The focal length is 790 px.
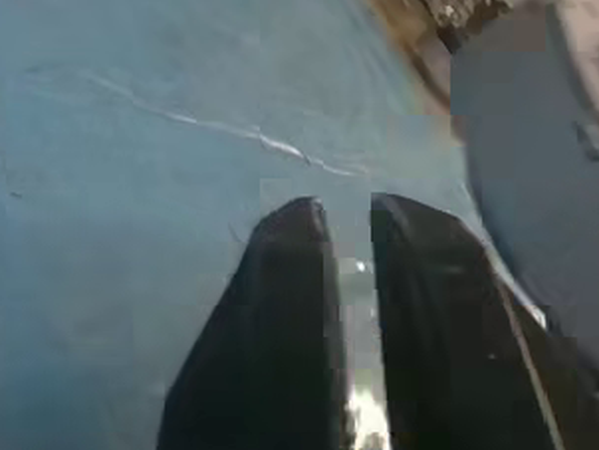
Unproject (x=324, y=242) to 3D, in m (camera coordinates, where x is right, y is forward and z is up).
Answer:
(0.003, 0.084, -0.002)

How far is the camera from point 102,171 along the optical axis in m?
0.229

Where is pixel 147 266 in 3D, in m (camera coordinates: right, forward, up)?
(-0.042, 0.221, -0.012)

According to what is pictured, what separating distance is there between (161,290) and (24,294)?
1.99 inches

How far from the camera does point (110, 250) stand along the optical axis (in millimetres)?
210

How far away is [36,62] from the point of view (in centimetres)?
23.4

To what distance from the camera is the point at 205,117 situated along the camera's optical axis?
1.020ft

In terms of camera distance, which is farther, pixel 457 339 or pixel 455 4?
pixel 455 4

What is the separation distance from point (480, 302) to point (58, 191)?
0.508 feet

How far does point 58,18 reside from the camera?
0.850ft

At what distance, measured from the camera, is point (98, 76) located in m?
0.259

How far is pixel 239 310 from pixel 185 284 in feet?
0.502

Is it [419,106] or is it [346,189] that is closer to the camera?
[346,189]

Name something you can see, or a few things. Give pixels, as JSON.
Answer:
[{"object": "housing", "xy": [596, 226]}]

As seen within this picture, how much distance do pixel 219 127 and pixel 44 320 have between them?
154 millimetres

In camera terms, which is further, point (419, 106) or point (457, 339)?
point (419, 106)

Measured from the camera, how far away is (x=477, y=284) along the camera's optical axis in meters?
0.078

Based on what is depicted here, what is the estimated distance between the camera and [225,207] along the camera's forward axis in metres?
0.278
